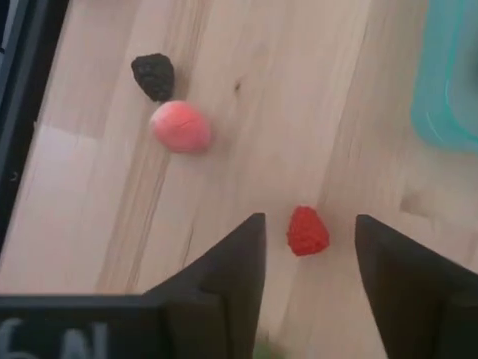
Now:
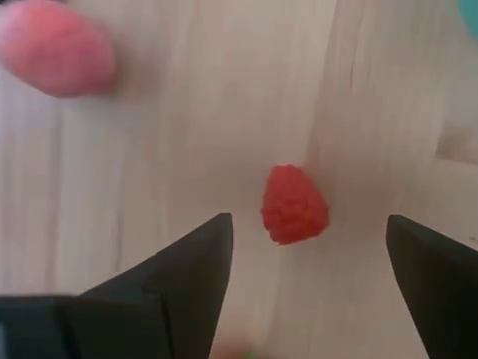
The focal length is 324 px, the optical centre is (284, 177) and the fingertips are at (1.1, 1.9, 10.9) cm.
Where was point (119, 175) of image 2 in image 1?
[197, 202]
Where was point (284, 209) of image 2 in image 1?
[302, 232]
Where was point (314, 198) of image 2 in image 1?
[321, 228]
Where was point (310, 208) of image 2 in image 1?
[318, 233]
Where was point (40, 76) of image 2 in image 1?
[172, 141]
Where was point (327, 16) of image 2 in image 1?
[336, 119]
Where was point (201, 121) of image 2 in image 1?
[254, 174]
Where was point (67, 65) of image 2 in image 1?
[188, 137]
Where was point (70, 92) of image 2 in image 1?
[185, 150]
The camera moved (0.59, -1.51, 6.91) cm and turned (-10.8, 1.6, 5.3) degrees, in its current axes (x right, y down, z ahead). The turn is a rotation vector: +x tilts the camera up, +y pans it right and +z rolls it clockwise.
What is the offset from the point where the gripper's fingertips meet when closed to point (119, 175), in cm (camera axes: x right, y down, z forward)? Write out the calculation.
In image 1: (197, 202)
Lens distortion: small
With the camera's turn undone = (197, 202) rotated by (10.8, -1.6, -5.3) degrees = (187, 149)
Shift in x = 187 - 119 = 68 px
Pixels from centre = 187 - 284 = -97 px
Depth = (focal length * move right - pixels from centre * move ahead) / shift = (324 * 0.59 - (-97) * 6.91) / 68 = (191.16 - (-670.27)) / 68 = 861.43 / 68 = 12.7 cm
Right of the camera = (x - centre x) * depth / focal length = (119 - 284) * 12.7 / 324 = -6.5 cm
Down from the camera = (y - centre y) * depth / focal length = (175 - 177) * 12.7 / 324 = -0.1 cm
Offset = (right, down, depth) - fingertips = (-6.5, -0.1, 12.7) - (1.1, 1.9, 10.9) = (-7.6, -2.0, 1.8) cm
Between the fingers? no
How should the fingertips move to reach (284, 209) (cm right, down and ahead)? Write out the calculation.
In image 1: (302, 232)
Lens distortion: small
With the camera's turn undone = (302, 232) rotated by (10.8, -1.6, -5.3) degrees = (295, 169)
Shift in y = 169 - 209 = -40 px
Pixels from centre = 169 - 177 = -8 px
Depth = (focal length * move down - pixels from centre * move ahead) / shift = (324 * (-1.51) - (-8) * 6.91) / (-40) = (-489.24 - (-55.28)) / (-40) = -433.96 / (-40) = 10.8 cm
Right of the camera = (x - centre x) * depth / focal length = (284 - 284) * 10.8 / 324 = 0.0 cm
Down from the camera = (y - centre y) * depth / focal length = (209 - 177) * 10.8 / 324 = 1.1 cm
Offset = (right, down, depth) - fingertips = (0.0, 1.1, 10.8) - (1.1, 1.9, 10.9) = (-1.1, -0.8, -0.1) cm
Between the fingers? yes
